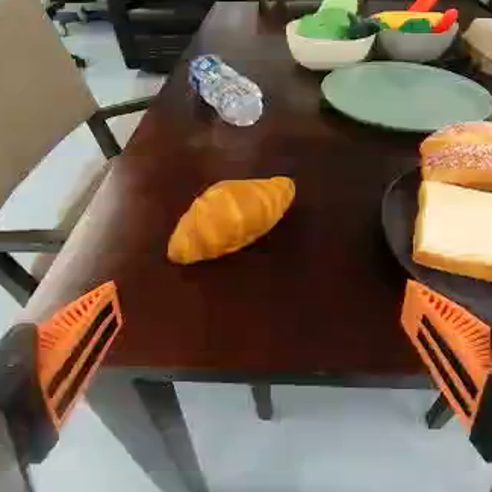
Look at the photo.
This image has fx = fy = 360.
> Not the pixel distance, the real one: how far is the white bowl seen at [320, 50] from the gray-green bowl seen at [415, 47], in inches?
Estimated: 7.2 in.
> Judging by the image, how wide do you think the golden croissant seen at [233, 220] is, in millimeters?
The golden croissant seen at [233, 220]: about 65 mm.
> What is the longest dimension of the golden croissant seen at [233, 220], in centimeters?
I make the golden croissant seen at [233, 220] about 12.5 cm.
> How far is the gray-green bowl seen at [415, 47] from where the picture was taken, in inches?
I'd say 25.8 in.
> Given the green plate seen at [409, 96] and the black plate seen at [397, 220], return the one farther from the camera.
The green plate, by depth.
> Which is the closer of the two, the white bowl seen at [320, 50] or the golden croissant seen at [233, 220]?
The golden croissant is the nearer one.
